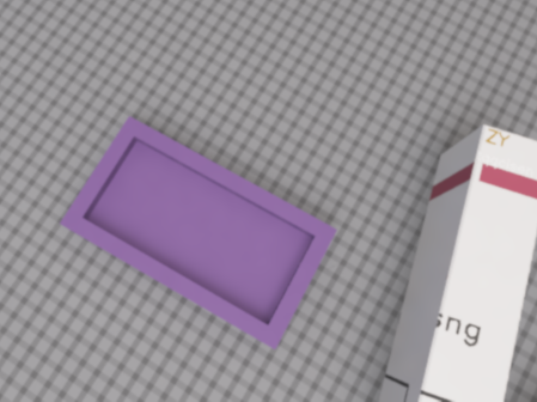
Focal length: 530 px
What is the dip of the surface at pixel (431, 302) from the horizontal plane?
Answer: 90°.
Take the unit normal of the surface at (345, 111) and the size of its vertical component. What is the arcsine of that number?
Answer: 90°.
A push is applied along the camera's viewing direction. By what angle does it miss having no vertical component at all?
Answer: 78°.
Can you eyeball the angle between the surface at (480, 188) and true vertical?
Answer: 90°.
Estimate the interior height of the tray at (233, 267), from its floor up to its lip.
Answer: 0.3 inches.
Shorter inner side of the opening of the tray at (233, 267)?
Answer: 1.8 inches.
